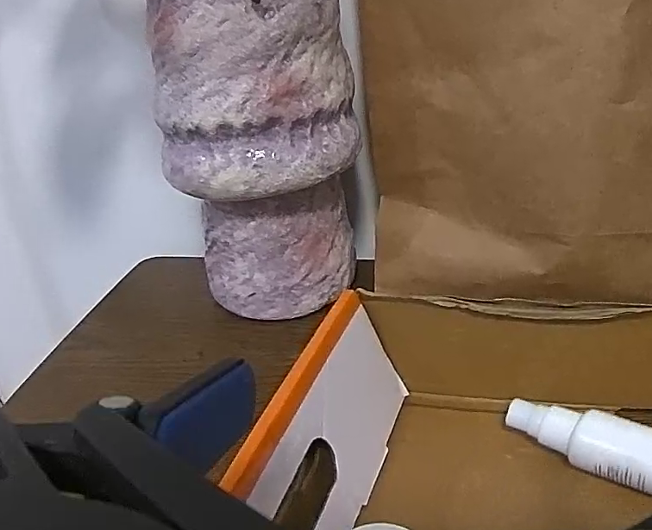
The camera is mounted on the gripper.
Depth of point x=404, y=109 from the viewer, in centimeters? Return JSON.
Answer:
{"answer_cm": 40.7}
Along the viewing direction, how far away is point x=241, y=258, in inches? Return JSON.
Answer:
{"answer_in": 16.5}
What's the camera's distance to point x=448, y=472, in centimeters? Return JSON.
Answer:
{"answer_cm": 29.0}
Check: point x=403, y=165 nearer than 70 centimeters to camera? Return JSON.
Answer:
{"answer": true}
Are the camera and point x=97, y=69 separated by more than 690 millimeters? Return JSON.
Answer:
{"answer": false}
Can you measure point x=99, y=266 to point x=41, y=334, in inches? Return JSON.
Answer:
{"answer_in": 6.1}
